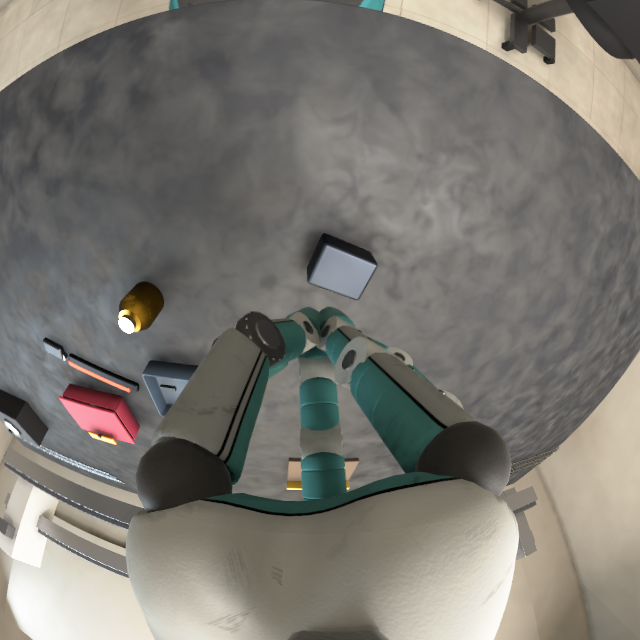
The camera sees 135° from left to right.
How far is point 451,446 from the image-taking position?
0.129 ft

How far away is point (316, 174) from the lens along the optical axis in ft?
0.635

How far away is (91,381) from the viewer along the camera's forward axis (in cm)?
32.2

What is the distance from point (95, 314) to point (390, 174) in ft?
1.161

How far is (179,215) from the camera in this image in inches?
8.00

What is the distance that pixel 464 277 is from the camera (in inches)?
9.94

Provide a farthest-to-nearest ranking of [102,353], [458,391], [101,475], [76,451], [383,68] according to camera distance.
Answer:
[101,475] > [76,451] > [458,391] > [102,353] > [383,68]

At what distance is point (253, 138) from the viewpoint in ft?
0.568

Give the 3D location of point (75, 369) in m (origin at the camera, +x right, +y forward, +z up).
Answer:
(-0.391, 0.307, -0.079)

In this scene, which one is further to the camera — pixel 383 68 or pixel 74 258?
pixel 74 258

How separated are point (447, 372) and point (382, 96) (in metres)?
0.325

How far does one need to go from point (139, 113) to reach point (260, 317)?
0.224 metres

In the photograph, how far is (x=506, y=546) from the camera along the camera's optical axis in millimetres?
22

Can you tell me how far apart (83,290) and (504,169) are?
46.4 cm

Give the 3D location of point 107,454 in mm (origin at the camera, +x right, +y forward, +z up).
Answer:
(-538, 482, -340)

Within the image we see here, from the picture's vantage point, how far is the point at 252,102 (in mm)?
156

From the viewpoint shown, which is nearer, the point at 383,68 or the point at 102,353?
the point at 383,68

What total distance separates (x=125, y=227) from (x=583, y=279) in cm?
56.4

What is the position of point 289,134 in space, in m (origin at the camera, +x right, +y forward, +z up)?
(-0.023, 0.174, 0.141)

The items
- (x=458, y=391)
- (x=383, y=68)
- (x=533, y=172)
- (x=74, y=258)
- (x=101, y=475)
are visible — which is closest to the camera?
(x=383, y=68)

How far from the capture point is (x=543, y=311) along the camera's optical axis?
0.285 metres

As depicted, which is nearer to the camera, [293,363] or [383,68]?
[383,68]

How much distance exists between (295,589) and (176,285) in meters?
0.268
